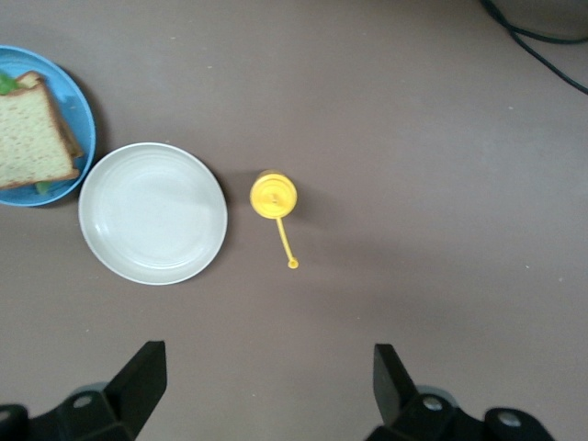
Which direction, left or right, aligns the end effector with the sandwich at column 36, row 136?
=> left
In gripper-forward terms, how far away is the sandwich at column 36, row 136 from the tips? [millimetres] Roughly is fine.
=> 291
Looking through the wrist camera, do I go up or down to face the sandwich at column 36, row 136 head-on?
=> up
